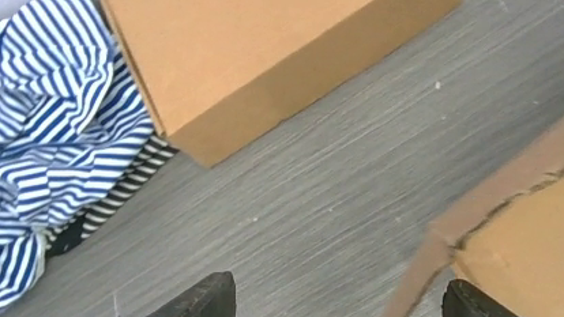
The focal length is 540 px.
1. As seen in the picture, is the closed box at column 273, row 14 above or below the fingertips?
above
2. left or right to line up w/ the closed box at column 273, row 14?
left
